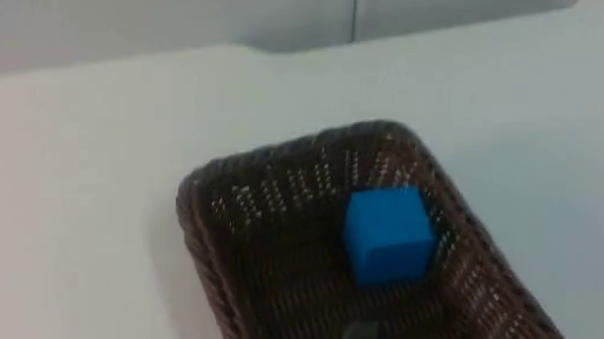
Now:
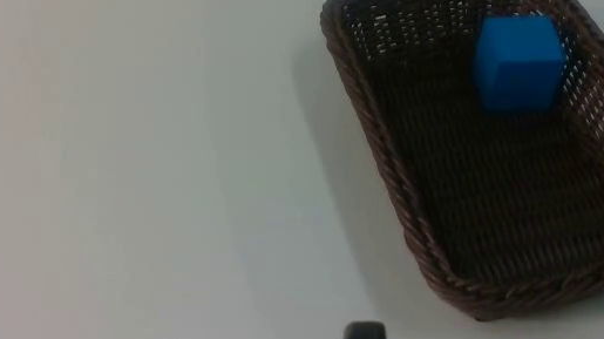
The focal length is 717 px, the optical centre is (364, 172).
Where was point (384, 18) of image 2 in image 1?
[246, 189]
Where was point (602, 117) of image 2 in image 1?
[473, 296]
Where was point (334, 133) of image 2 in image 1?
[198, 321]
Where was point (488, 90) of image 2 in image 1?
[359, 269]
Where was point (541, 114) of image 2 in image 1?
[413, 284]
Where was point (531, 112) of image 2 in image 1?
[404, 282]
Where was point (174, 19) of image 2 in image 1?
[10, 185]
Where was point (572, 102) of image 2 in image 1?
[444, 273]
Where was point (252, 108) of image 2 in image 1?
[104, 297]
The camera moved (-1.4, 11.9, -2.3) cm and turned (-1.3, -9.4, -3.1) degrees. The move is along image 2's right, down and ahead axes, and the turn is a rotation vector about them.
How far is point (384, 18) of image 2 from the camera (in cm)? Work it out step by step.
Match in image 1: (246, 189)
Lens distortion: small
Corrected for the turn = (246, 189) rotated by (1.3, 9.4, 3.1) degrees = (364, 169)
Disparity in y = 169 - 18 = 151 px
Pixels from centre = 169 - 172 = -3 px
Depth = (focal length * move down - pixels from centre * move ahead) / disparity = (717 * 11.9 - (-3) * (-2.3)) / 151 = (8532.3 - 6.9) / 151 = 8525.4 / 151 = 56.5 cm
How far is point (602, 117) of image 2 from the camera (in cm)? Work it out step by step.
Match in image 1: (473, 296)
Lens distortion: small
Corrected for the turn = (473, 296) rotated by (1.3, 9.4, 3.1) degrees = (590, 293)
Disparity in y = 293 - 117 = 176 px
Pixels from centre = 293 - 172 = 121 px
Depth = (focal length * move down - pixels from centre * move ahead) / disparity = (717 * 11.9 - 121 * (-2.3)) / 176 = (8532.3 - (-278.3)) / 176 = 8810.6 / 176 = 50.1 cm
